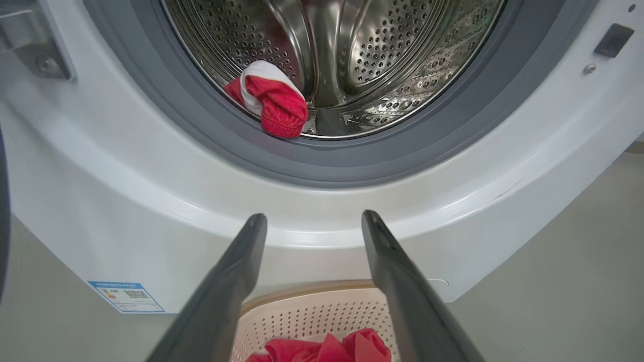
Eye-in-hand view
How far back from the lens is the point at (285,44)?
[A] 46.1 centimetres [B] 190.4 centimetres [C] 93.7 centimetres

A

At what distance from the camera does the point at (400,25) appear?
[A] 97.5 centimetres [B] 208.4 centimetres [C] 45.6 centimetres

C

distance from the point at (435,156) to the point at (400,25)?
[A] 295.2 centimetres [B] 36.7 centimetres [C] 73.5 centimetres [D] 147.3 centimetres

B

